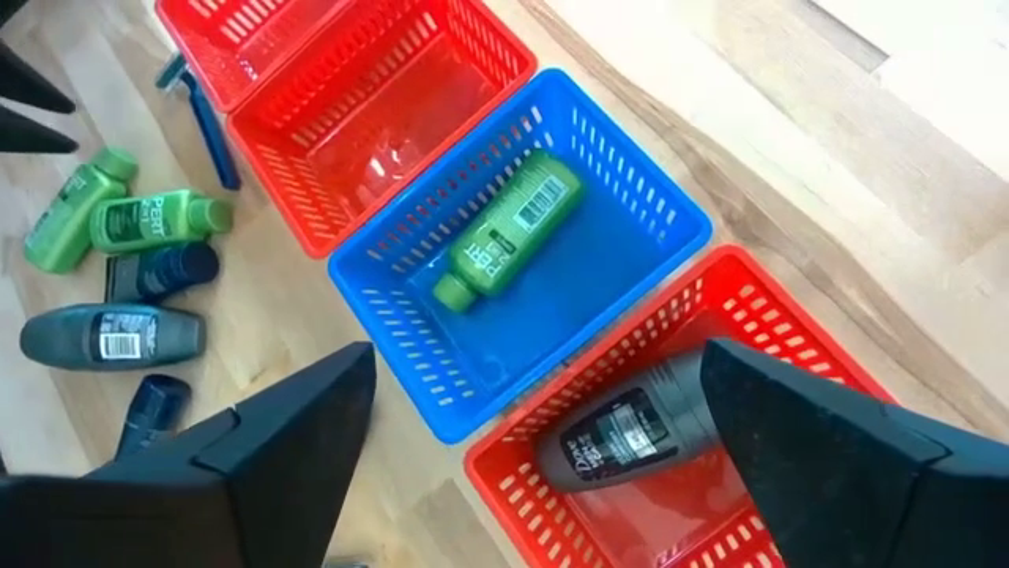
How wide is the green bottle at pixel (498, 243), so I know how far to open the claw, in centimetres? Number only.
3.5
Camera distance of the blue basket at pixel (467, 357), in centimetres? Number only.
29.2
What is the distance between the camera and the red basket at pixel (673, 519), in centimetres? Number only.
25.3
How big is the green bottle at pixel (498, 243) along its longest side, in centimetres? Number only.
9.7
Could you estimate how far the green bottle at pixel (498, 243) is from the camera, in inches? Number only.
10.6
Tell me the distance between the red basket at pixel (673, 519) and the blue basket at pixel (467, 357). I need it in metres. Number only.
0.135
